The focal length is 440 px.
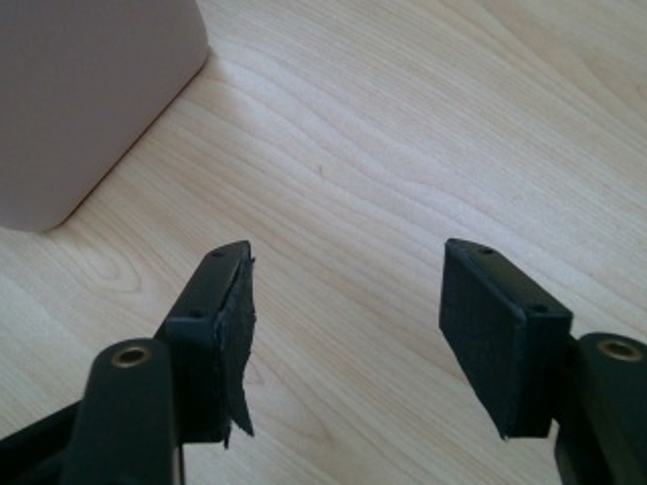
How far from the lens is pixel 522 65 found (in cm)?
23.8

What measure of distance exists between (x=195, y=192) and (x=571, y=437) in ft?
0.651

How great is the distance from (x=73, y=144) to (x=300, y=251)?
11.5cm

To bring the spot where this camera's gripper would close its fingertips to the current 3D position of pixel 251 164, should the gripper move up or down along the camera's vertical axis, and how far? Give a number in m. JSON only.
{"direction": "up", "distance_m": 0.047}

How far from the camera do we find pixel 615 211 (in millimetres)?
217

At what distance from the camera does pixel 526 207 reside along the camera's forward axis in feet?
0.719

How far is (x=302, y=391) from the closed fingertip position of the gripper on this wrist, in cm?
11.0

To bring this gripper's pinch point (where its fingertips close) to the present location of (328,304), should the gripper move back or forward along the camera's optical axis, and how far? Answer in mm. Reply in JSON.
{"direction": "forward", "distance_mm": 99}

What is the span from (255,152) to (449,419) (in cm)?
16.0

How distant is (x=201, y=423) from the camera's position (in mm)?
73

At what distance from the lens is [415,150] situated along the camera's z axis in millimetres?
229

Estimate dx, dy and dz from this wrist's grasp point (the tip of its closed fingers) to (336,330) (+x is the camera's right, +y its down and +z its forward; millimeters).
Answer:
(0, 35, 95)

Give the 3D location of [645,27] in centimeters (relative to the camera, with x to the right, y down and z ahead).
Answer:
(17.5, -11.7, 24.1)

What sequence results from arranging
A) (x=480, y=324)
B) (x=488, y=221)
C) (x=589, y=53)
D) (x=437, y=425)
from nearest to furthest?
(x=480, y=324)
(x=437, y=425)
(x=488, y=221)
(x=589, y=53)

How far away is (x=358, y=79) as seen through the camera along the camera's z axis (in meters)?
0.240

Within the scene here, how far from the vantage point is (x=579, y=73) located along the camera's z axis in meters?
0.236

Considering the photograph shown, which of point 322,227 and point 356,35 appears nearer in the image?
point 322,227

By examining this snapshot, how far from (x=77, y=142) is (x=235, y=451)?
0.158m

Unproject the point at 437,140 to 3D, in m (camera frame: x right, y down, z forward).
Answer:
(0.059, -0.053, 0.230)

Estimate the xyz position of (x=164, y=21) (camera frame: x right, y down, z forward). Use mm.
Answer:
(-72, -100, 195)

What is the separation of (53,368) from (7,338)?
0.098 ft

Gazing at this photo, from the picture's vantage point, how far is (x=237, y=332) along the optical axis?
0.084 meters

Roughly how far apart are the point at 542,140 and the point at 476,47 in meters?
0.064

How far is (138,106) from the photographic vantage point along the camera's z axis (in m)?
0.215

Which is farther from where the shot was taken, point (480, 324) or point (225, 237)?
point (225, 237)

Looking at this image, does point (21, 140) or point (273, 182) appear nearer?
point (21, 140)

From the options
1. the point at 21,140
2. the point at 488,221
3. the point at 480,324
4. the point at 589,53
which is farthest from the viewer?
the point at 589,53
